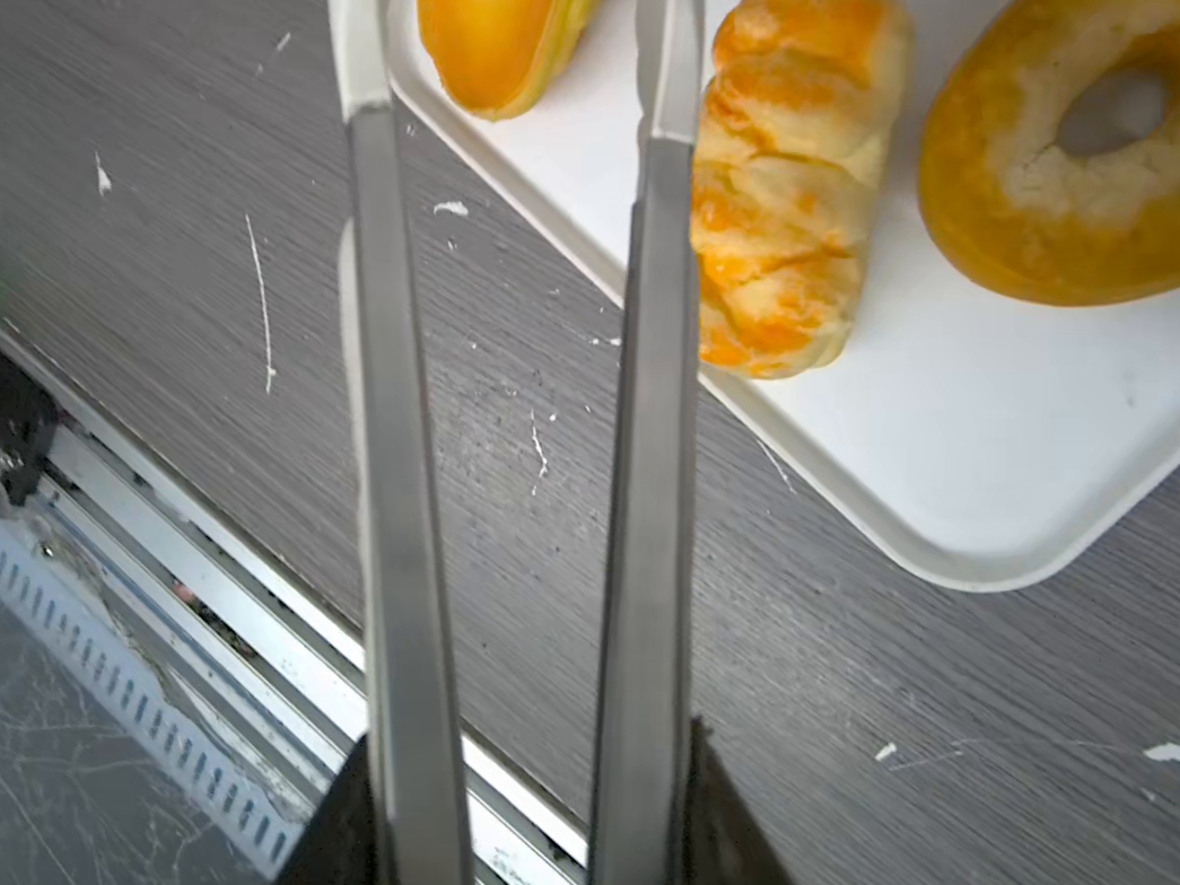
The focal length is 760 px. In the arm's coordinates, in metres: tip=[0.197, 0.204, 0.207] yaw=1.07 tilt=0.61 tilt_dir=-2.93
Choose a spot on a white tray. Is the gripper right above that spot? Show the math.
White tray: at (991, 425)
Where the gripper would land: (524, 769)
Error right in the picture ≈ 0.075 m
Error up in the picture ≈ 0.022 m
Picture right, in the arm's axes = (cos(yaw), sin(yaw)) = (cos(1.07), sin(1.07)) = (0.480, 0.877)
Picture up, in the arm's axes = (-sin(yaw), cos(yaw)) = (-0.877, 0.480)
Move = error right × picture right + error up × picture up = 0.075 × (0.480, 0.877) + 0.022 × (-0.877, 0.480) = (0.017, 0.076) m
Goal = tip + move = (0.197, 0.204) + (0.017, 0.076) = (0.214, 0.280) m
Length of the move = √(0.017² + 0.076²) = 0.078 m
Lined up (within 0.02 m)? 0.078 ≥ 0.02, so no
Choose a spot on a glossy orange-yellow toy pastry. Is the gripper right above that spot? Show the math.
Glossy orange-yellow toy pastry: at (803, 99)
Where the gripper would land: (524, 769)
Error right in the picture ≈ 0.021 m
Error up in the picture ≈ 0.111 m
Picture right, in the arm's axes = (cos(yaw), sin(yaw)) = (cos(1.07), sin(1.07)) = (0.480, 0.877)
Picture up, in the arm's axes = (-sin(yaw), cos(yaw)) = (-0.877, 0.480)
Move = error right × picture right + error up × picture up = 0.021 × (0.480, 0.877) + 0.111 × (-0.877, 0.480) = (-0.087, 0.072) m
Goal = tip + move = (0.197, 0.204) + (-0.087, 0.072) = (0.110, 0.276) m
Length of the move = √((-0.087)² + 0.072²) = 0.113 m
Lined up (within 0.02 m)? 0.113 ≥ 0.02, so no
